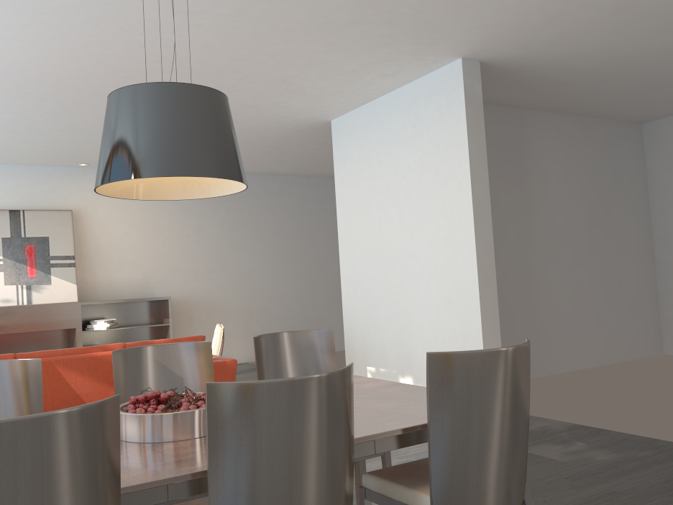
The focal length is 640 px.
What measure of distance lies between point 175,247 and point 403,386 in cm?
762

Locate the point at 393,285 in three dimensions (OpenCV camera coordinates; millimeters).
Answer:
(592, 346, 6621)

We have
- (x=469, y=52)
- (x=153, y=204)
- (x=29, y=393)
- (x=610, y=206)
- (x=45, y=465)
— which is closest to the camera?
(x=45, y=465)

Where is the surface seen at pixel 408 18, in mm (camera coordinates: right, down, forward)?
(538, -1744, 4739)

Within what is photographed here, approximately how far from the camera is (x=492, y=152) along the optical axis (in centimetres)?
726

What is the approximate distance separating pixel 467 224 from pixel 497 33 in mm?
1615

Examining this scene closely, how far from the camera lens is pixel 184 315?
1003 centimetres

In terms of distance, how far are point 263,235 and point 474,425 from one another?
8.95 meters

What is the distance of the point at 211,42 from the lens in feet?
16.3

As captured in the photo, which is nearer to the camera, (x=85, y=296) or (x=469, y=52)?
(x=469, y=52)

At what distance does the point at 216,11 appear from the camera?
440 centimetres

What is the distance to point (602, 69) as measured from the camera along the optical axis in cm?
627

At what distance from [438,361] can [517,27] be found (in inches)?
150

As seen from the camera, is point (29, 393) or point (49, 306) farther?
point (49, 306)

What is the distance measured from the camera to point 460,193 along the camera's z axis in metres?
5.74

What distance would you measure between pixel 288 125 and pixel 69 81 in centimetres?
273

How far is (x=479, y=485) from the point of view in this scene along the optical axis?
83.8 inches

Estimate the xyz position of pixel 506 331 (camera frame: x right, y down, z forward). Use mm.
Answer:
(1897, 878, 7162)

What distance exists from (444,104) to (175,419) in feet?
14.7

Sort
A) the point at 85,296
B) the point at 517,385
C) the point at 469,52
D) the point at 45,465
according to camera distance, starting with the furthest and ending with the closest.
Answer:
the point at 85,296 → the point at 469,52 → the point at 517,385 → the point at 45,465

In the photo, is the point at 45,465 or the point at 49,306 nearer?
the point at 45,465

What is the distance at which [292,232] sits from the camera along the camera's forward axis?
11.2m

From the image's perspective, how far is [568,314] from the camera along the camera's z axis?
25.3ft
